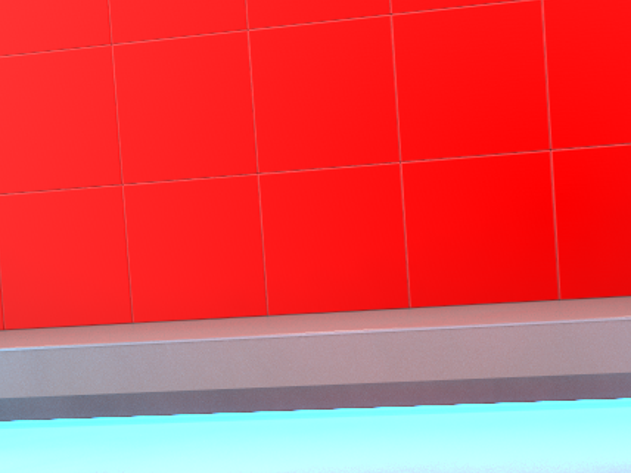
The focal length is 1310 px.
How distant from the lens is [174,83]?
15.2 feet

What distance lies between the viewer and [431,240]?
14.7ft

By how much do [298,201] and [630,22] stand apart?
4.07 feet

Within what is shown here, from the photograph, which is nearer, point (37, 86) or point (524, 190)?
point (524, 190)

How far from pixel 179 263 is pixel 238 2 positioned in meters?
0.94

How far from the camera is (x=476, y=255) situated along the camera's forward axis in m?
4.45

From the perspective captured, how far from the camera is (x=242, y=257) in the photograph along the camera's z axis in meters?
4.60

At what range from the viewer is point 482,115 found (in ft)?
14.6

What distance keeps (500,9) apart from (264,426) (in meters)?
1.67

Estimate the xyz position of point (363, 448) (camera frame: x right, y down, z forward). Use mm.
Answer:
(118, 525, 3221)

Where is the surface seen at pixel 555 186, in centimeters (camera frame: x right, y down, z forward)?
(79, -16, 440)

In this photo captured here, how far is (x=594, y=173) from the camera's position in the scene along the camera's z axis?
4.37m

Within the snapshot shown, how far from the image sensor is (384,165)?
4.50 m

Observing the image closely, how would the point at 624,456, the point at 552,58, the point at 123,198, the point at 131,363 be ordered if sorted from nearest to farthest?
1. the point at 624,456
2. the point at 131,363
3. the point at 552,58
4. the point at 123,198

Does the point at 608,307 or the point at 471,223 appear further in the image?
the point at 471,223

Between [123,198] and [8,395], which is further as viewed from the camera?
[123,198]

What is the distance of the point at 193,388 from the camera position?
3811 mm

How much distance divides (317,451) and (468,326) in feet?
2.20

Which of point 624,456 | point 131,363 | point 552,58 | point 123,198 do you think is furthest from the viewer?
point 123,198

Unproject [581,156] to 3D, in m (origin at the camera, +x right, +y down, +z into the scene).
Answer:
(0.88, -0.26, 4.38)

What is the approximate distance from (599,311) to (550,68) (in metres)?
0.95

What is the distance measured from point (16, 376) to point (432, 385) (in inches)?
49.3

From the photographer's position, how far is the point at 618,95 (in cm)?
435
